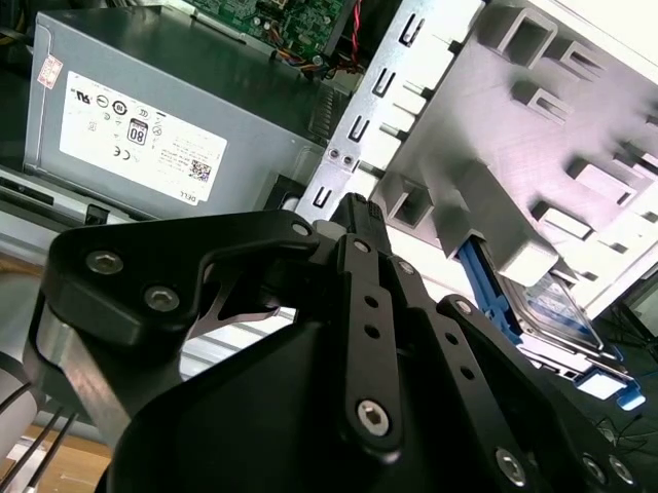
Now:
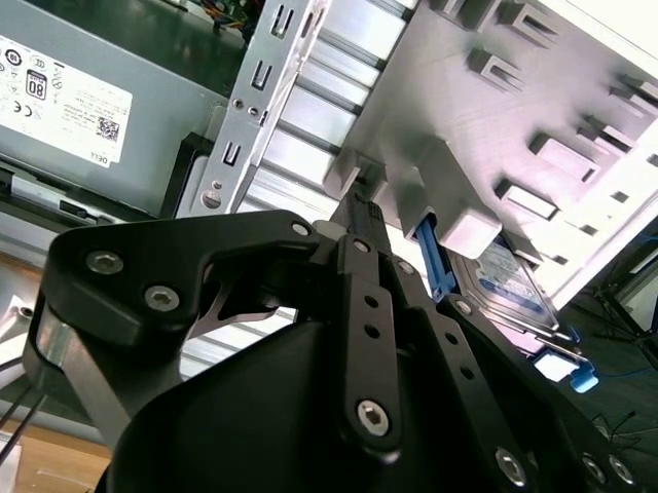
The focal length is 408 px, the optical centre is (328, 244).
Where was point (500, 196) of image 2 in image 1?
[537, 218]
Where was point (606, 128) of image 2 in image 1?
[644, 156]
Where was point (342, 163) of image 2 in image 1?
[386, 186]
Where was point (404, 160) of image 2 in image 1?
[445, 183]
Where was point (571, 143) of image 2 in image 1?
[607, 168]
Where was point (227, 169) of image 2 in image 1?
[316, 210]
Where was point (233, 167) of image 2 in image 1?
[322, 209]
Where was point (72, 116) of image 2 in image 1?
[167, 159]
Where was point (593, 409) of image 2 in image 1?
[601, 412]
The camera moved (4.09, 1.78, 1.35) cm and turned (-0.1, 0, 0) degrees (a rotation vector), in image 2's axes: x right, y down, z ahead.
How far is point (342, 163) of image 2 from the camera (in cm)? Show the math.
In image 1: (386, 186)
Lens distortion: small
With the camera's turn undone = (386, 186) rotated by (0.1, 0, 0) degrees = (386, 185)
Parallax in x = 386 − 342 = 44 px
Pixels from centre = 386 − 328 = 58 px
Depth = (focal length × move right − pixels from centre × move ahead) ÷ parallax = (408 × 4.09 − 58 × 1.35) ÷ 44 = (1668.72 − 78.3) ÷ 44 = 1590.42 ÷ 44 = 36.1 cm
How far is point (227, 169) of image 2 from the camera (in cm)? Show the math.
In image 1: (316, 210)
Lens distortion: small
With the camera's turn undone = (316, 210) rotated by (0.1, 0, 0) degrees = (316, 209)
Parallax in x = 316 − 227 = 89 px
Pixels from centre = 316 − 328 = -12 px
Depth = (focal length × move right − pixels from centre × move ahead) ÷ parallax = (408 × 4.09 − (-12) × 1.35) ÷ 89 = (1668.72 − (-16.2)) ÷ 89 = 1684.92 ÷ 89 = 18.9 cm
